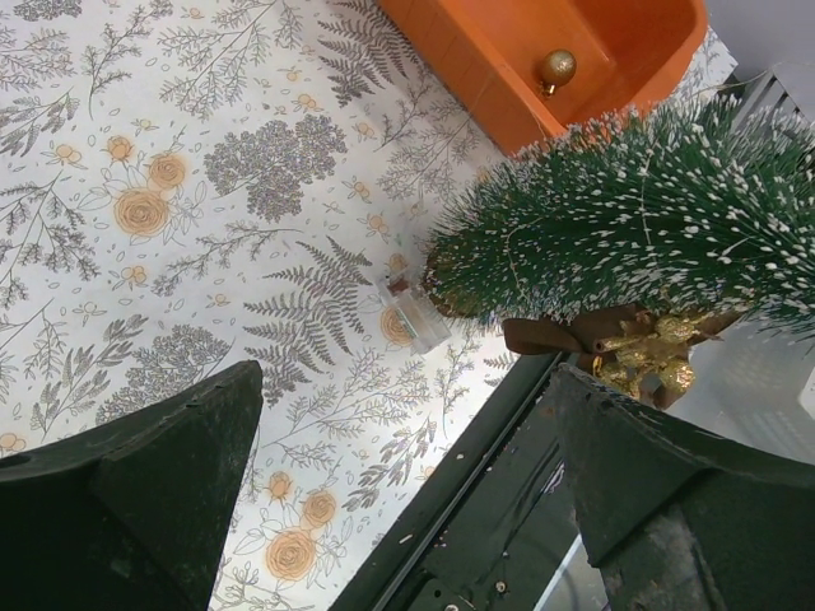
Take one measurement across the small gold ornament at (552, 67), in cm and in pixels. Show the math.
Actual size ~ 3.6 cm
Opposite edges: (544, 57), (565, 83)
Apparent size = sqrt((565 - 544)**2 + (83 - 57)**2) = 33 px
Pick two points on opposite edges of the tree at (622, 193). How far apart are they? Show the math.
Actual size ~ 7.3 cm
Opposite edges: (620, 303), (624, 117)
Apparent size = sqrt((624 - 620)**2 + (303 - 117)**2) = 186 px
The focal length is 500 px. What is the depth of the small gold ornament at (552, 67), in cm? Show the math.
Distance from the camera = focal length * actual size / apparent size = 500 * 3.6 / 33 = 54.5 cm
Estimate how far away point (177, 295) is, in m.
0.40
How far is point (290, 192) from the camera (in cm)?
44.5
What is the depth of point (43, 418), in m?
0.36
